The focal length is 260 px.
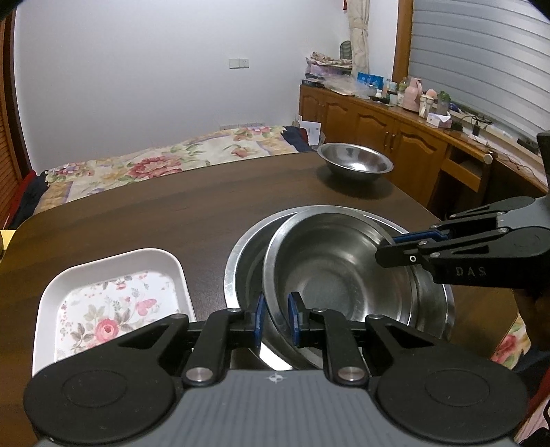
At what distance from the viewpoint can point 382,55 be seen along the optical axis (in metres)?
1.596

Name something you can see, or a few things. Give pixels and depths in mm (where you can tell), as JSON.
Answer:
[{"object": "wooden cabinet", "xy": [397, 139], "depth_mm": 1309}, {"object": "floral cover", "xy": [154, 165], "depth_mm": 1094}, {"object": "smaller steel bowl", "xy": [354, 163]}, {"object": "white floral square plate", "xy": [109, 303], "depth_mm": 183}, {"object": "larger steel bowl", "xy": [240, 255], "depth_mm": 177}]

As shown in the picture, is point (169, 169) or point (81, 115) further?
point (81, 115)

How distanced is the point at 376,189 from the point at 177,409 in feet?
1.369

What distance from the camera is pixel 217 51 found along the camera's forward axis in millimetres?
1672

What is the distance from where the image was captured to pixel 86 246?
0.851 ft

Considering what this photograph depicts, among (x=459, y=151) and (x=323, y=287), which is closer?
(x=323, y=287)

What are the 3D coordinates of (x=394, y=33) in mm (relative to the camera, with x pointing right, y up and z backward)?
(893, 1473, -1401)

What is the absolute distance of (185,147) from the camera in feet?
4.181

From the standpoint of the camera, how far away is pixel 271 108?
2150mm

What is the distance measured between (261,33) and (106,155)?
5.263 feet

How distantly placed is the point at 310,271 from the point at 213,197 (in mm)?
201

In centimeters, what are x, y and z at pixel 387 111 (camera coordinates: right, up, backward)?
(66.3, 67.4, -133.0)

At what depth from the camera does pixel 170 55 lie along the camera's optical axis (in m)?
1.539

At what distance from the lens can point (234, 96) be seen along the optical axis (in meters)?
1.956

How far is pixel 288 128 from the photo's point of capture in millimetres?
1456

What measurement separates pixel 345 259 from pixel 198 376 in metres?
0.181

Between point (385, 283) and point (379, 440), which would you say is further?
point (385, 283)
